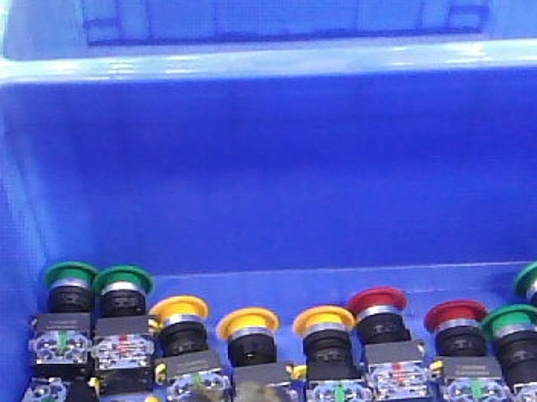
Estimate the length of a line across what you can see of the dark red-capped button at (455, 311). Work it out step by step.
Real size ≈ 3.7 cm
Edge pixels: (424, 319), (485, 305)
Size in pixels = sqrt((485 - 424)^2 + (319 - 305)^2) = 63 px
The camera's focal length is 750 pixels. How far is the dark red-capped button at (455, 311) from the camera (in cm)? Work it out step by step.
Distance from the camera = focal length * real size / size in pixels = 750 * 3.7 / 63 = 44.0 cm
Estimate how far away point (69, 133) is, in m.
0.423
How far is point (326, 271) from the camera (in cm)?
51.5
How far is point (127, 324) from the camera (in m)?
0.449
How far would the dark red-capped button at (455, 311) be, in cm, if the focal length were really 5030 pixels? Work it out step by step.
Distance from the camera = focal length * real size / size in pixels = 5030 * 3.7 / 63 = 295.4 cm
